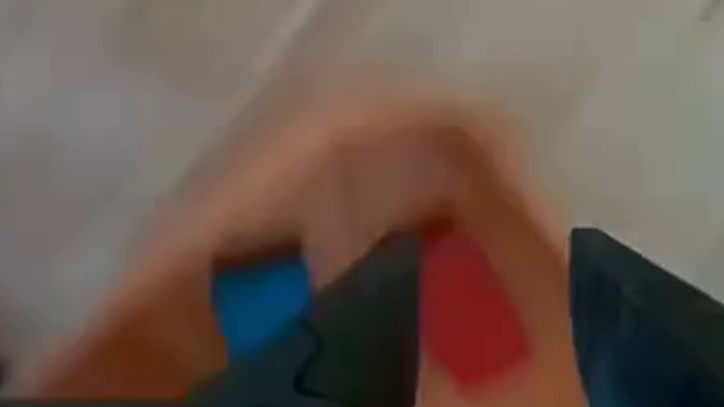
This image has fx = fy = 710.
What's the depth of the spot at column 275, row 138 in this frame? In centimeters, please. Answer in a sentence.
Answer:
The camera is 23.4 cm from the spot at column 275, row 138.
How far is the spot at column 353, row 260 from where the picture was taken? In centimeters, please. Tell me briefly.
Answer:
Estimated at 25.6 cm.
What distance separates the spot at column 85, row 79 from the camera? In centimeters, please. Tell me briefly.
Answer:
Roughly 21.9 cm from the viewpoint.
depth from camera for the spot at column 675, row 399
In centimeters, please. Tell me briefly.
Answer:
Maybe 6.9 cm.
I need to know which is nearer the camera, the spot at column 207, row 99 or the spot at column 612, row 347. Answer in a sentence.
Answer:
It's the spot at column 612, row 347.
